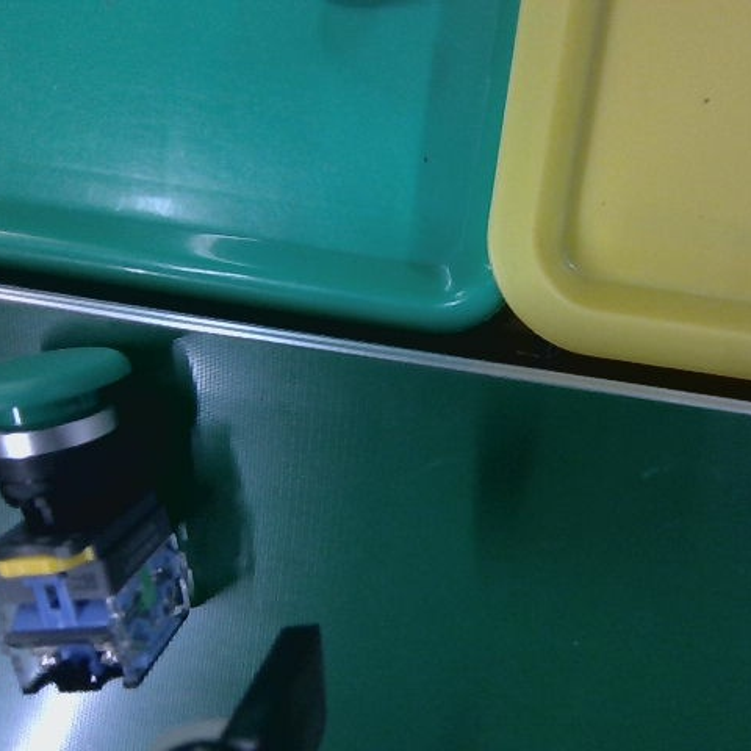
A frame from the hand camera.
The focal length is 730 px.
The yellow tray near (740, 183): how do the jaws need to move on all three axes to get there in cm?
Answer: 7.4 cm to the right, 11.2 cm up, 9.7 cm forward
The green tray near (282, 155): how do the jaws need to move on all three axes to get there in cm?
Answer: 8.0 cm to the left, 12.2 cm up, 9.9 cm forward
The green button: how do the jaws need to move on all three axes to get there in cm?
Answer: 11.5 cm to the left, 5.3 cm up, 1.6 cm forward
